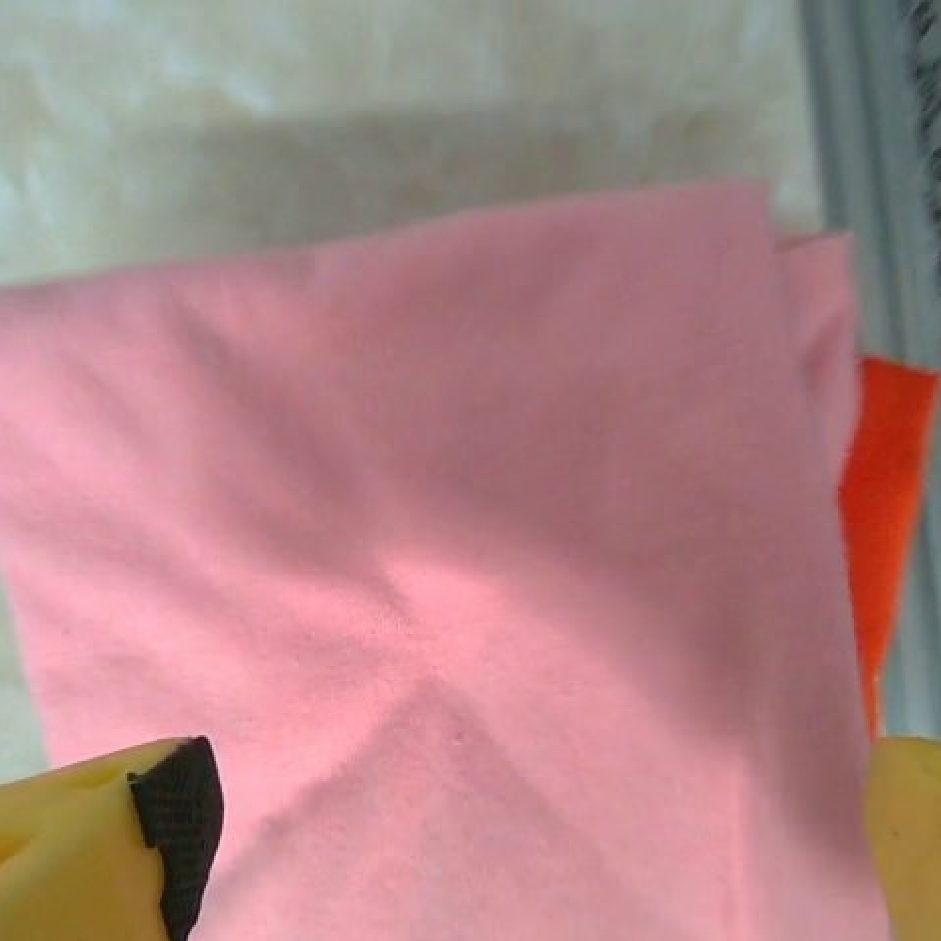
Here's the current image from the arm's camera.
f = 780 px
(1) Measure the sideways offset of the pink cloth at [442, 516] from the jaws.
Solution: left by 0.019 metres
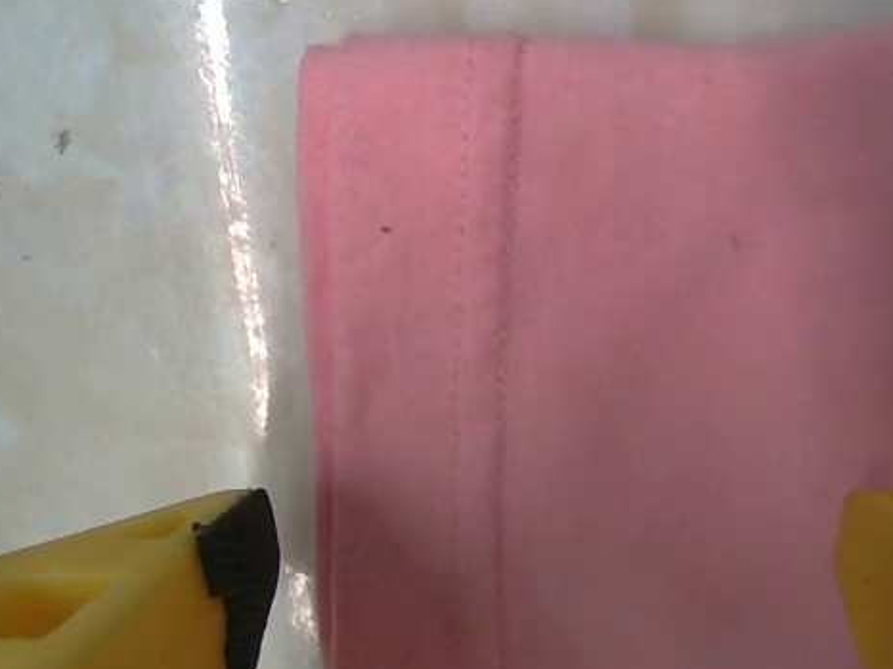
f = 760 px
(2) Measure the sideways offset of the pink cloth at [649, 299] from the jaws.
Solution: right by 0.014 metres
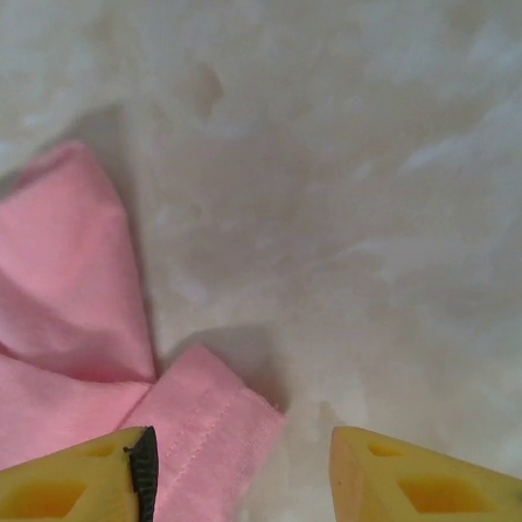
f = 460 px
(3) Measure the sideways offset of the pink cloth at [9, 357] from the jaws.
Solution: left by 0.073 metres
